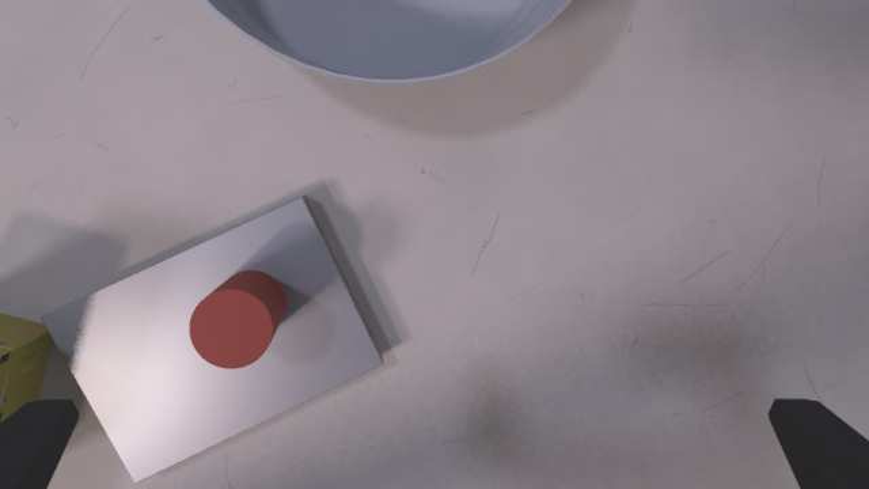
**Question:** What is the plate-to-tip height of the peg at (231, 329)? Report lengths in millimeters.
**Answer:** 52 mm

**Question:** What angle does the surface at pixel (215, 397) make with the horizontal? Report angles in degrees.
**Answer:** 0°

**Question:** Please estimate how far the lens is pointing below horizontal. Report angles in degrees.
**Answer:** 81°

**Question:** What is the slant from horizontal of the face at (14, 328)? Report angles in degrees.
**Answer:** 90°

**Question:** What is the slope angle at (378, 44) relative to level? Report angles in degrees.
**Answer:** 0°

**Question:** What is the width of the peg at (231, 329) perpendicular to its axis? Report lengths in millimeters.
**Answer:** 32 mm

